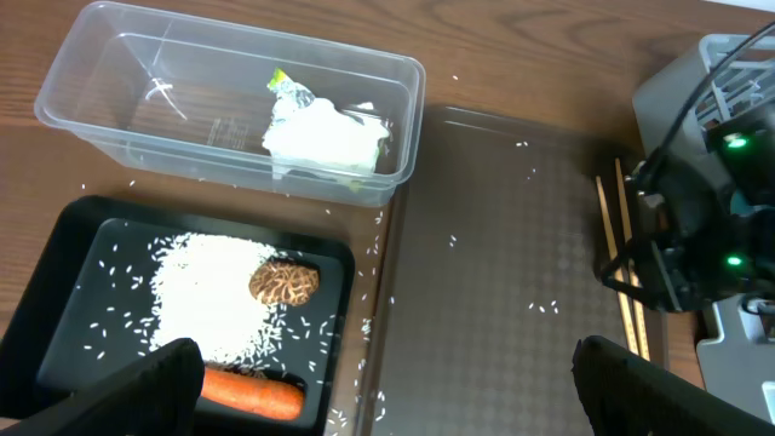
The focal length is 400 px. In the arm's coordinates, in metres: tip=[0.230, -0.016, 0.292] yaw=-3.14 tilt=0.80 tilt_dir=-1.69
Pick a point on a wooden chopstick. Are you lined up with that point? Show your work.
Wooden chopstick: pixel (638, 328)
Spot straight below the gripper: (351, 354)
Error right in the image ~ 0.297 m
Error up in the image ~ 0.027 m
Image right, in the arm's axes = (cos(yaw), sin(yaw)) = (cos(-3.14), sin(-3.14)) = (-1.000, -0.002)
Image up, in the arm's axes = (-sin(yaw), cos(yaw)) = (0.002, -1.000)
Move = error right * image right + error up * image up = 0.297 * (-1.000, -0.002) + 0.027 * (0.002, -1.000) = (-0.297, -0.028) m
New position = tip + move = (0.230, -0.016) + (-0.297, -0.028) = (-0.067, -0.044) m
Distance to move = sqrt((-0.297)**2 + (-0.028)**2) = 0.298 m
Lined up (within 0.02 m)? 0.298 >= 0.02, so no
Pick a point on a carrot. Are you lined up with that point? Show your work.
Carrot: pixel (270, 399)
Spot straight below the gripper: (351, 354)
Error right in the image ~ -0.067 m
Error up in the image ~ -0.037 m
Image right, in the arm's axes = (cos(yaw), sin(yaw)) = (cos(-3.14), sin(-3.14)) = (-1.000, -0.002)
Image up, in the arm's axes = (-sin(yaw), cos(yaw)) = (0.002, -1.000)
Move = error right * image right + error up * image up = -0.067 * (-1.000, -0.002) + (-0.037) * (0.002, -1.000) = (0.067, 0.037) m
New position = tip + move = (0.230, -0.016) + (0.067, 0.037) = (0.297, 0.021) m
Distance to move = sqrt(0.067**2 + 0.037**2) = 0.077 m
Lined up (within 0.02 m)? 0.077 >= 0.02, so no
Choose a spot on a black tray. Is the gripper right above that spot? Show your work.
Black tray: pixel (50, 368)
Spot straight below the gripper: (351, 354)
Error right in the image ~ -0.263 m
Error up in the image ~ -0.016 m
Image right, in the arm's axes = (cos(yaw), sin(yaw)) = (cos(-3.14), sin(-3.14)) = (-1.000, -0.002)
Image up, in the arm's axes = (-sin(yaw), cos(yaw)) = (0.002, -1.000)
Move = error right * image right + error up * image up = -0.263 * (-1.000, -0.002) + (-0.016) * (0.002, -1.000) = (0.263, 0.017) m
New position = tip + move = (0.230, -0.016) + (0.263, 0.017) = (0.493, 0.001) m
Distance to move = sqrt(0.263**2 + 0.017**2) = 0.264 m
Lined up (within 0.02 m)? 0.264 >= 0.02, so no
